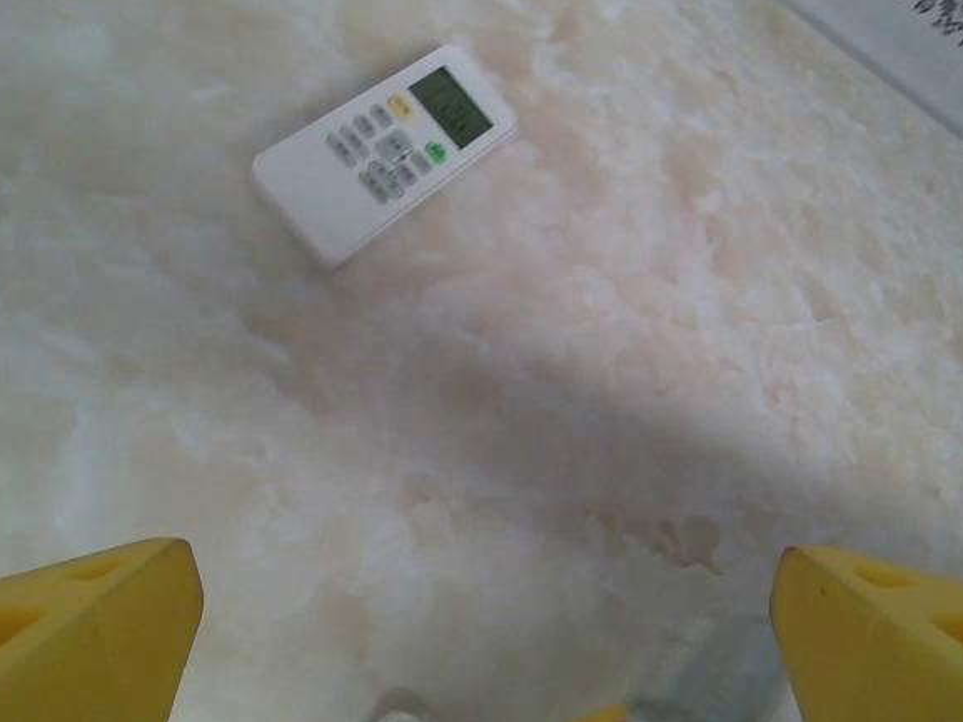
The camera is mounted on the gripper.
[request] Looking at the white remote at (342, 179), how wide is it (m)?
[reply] 0.053 m
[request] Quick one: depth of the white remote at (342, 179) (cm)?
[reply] 27.8 cm
